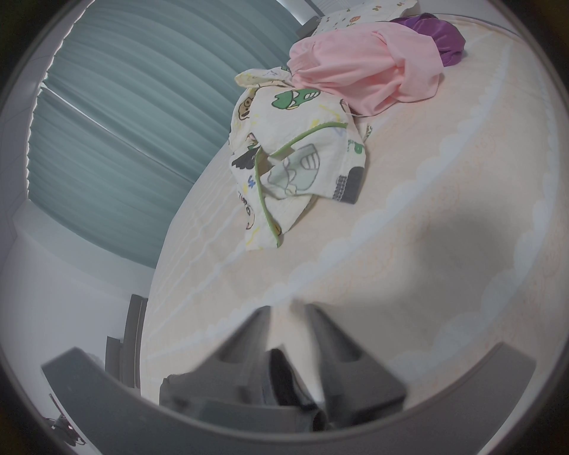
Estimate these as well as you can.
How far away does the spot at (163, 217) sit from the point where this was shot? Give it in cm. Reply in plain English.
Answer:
The camera is 146.1 cm from the spot at (163, 217).
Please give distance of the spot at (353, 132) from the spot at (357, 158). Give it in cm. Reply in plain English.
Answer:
I'd say 2.4 cm.
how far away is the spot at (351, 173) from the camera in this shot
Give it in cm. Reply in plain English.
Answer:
Somewhere near 10.0 cm.
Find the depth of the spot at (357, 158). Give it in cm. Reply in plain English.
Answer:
It's roughly 9.9 cm from the lens.
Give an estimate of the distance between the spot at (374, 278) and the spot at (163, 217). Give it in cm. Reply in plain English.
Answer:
Approximately 198.3 cm.
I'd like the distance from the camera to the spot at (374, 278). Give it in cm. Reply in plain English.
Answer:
The camera is 7.6 cm from the spot at (374, 278).
